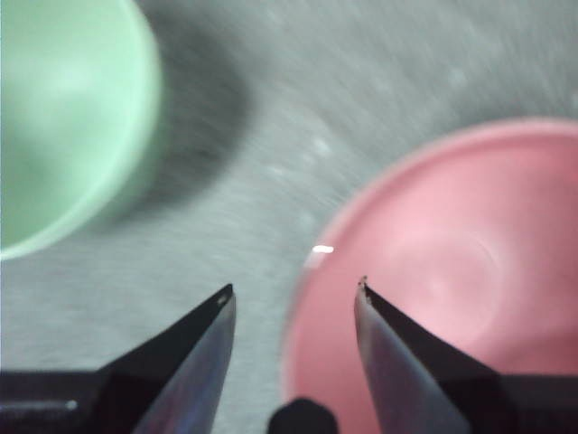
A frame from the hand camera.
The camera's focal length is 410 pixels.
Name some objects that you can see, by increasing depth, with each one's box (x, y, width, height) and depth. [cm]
1. pink bowl: [283, 119, 295, 315], 21.1 cm
2. green bowl: [0, 0, 163, 259], 24.7 cm

